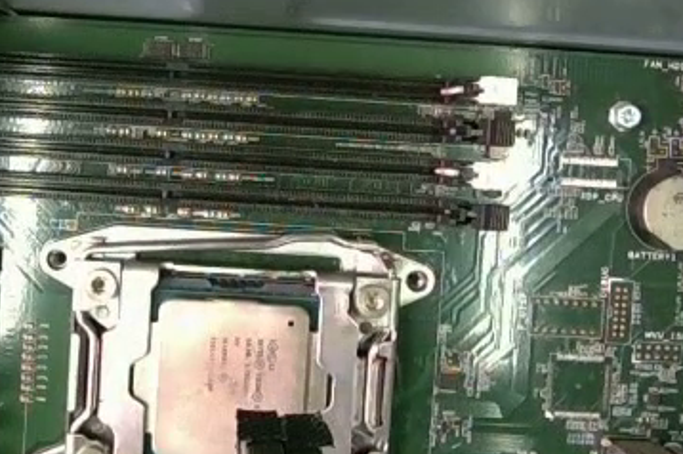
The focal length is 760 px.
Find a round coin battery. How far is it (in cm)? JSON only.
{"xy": [672, 206], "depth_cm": 19.2}
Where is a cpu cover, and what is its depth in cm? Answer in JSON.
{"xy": [367, 325], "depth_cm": 19.2}
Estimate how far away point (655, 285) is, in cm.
19.8
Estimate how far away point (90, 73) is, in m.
0.195
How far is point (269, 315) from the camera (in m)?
0.189
